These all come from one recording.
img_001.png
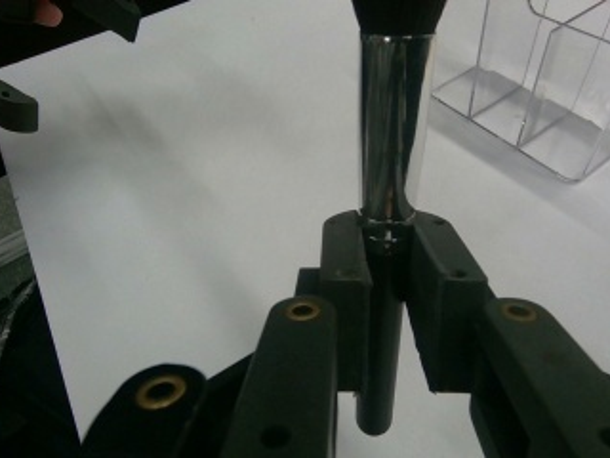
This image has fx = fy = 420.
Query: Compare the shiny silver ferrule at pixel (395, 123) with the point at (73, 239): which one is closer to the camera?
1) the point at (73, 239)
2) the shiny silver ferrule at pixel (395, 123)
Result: 2
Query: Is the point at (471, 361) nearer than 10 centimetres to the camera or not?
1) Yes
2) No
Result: 1
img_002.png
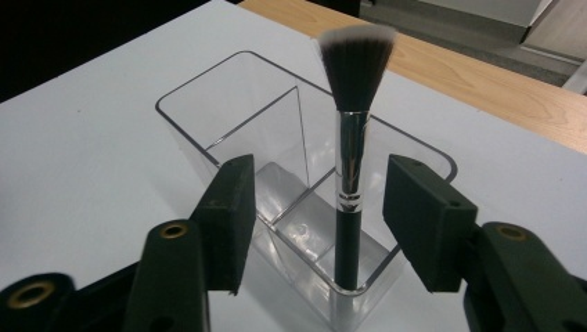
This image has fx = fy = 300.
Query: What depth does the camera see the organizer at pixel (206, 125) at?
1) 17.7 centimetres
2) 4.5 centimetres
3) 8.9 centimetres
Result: 1
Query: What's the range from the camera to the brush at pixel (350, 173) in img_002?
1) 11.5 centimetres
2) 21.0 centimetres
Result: 1
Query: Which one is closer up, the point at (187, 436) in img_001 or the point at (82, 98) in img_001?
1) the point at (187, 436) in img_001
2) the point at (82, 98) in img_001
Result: 1
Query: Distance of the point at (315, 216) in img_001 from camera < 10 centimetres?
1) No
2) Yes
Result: 1
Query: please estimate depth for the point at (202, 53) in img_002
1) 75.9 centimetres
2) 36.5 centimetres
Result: 2
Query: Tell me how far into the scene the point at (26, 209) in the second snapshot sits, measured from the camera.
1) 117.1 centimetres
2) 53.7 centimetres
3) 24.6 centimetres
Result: 3
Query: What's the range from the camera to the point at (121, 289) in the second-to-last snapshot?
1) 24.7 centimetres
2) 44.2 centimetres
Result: 1
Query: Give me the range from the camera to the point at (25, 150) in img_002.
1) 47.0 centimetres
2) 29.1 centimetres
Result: 2
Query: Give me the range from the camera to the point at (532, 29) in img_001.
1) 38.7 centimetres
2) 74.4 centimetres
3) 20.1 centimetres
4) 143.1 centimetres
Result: 3
